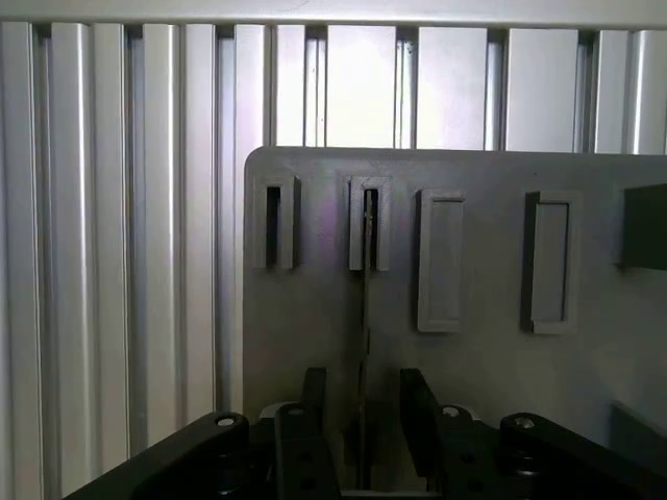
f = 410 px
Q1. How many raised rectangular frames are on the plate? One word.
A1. Four

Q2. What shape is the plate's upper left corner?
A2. The corner is rounded.

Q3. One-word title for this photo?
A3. Gripper

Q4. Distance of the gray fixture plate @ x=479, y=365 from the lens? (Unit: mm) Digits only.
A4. 177

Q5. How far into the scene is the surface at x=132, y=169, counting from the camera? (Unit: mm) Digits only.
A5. 183

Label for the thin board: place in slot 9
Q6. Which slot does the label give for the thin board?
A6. Slot 9

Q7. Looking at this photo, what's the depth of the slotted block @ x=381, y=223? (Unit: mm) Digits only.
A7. 152

